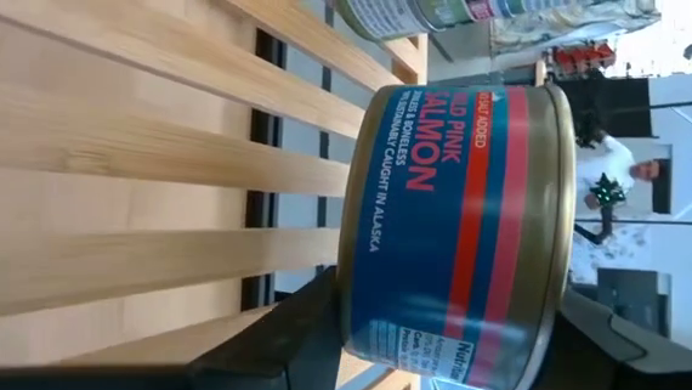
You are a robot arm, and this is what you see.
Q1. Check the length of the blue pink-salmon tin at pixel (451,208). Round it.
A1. My estimate is 8 cm.

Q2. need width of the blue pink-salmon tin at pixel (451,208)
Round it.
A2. Just about 5 cm.

